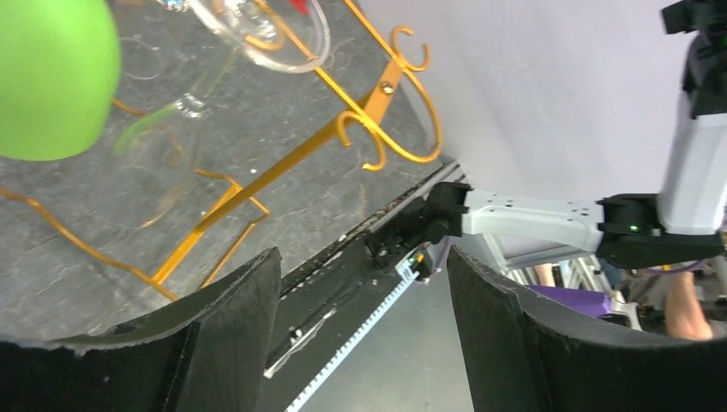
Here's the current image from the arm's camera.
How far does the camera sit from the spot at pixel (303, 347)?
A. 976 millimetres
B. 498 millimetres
B
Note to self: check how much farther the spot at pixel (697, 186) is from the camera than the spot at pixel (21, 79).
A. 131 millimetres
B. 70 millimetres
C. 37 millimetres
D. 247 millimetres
D
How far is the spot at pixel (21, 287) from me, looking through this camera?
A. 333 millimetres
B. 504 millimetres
A
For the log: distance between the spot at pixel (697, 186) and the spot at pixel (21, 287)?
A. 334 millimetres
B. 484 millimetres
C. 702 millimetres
C
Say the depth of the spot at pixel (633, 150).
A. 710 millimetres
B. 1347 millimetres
A
